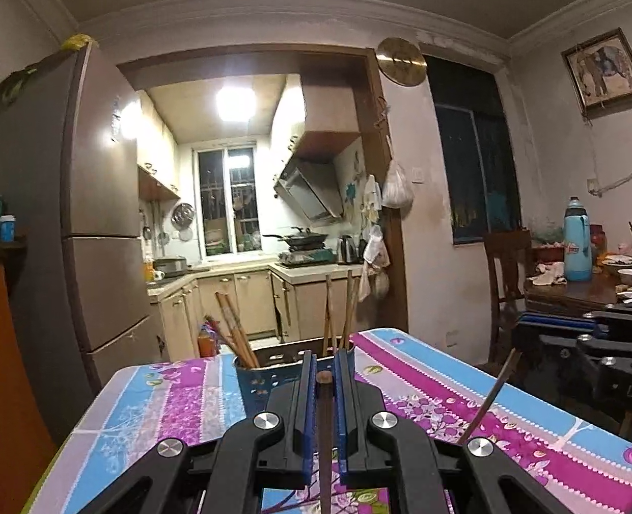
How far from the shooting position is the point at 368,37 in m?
1.599

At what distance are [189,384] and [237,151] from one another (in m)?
3.524

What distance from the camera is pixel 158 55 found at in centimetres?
132.9

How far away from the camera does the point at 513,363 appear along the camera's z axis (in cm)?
14.8

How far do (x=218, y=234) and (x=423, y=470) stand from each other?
12.484ft

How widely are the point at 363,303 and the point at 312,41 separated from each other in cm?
162.8

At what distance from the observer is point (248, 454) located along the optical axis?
64 millimetres

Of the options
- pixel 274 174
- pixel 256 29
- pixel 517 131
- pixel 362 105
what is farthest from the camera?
pixel 274 174

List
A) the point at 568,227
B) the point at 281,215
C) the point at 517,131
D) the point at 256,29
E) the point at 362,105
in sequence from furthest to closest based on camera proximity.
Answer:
the point at 281,215 → the point at 517,131 → the point at 362,105 → the point at 256,29 → the point at 568,227

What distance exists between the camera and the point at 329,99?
184.1cm

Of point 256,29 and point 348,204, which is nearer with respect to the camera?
point 256,29

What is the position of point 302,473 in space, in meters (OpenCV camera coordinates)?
(-0.004, 0.052, 0.063)

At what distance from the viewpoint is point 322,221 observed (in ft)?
9.641

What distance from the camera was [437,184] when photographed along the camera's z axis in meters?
1.720

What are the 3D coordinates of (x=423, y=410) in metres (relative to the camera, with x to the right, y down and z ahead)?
(0.166, 0.235, 0.423)

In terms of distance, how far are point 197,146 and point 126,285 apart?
2.915m

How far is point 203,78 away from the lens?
160.8 cm

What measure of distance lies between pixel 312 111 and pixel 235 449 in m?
2.002

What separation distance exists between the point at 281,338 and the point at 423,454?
3039mm

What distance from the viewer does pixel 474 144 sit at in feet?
6.220

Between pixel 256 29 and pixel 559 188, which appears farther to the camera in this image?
pixel 559 188

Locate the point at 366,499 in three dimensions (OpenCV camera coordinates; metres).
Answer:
(0.054, 0.258, 0.259)

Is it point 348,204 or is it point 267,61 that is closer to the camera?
point 267,61
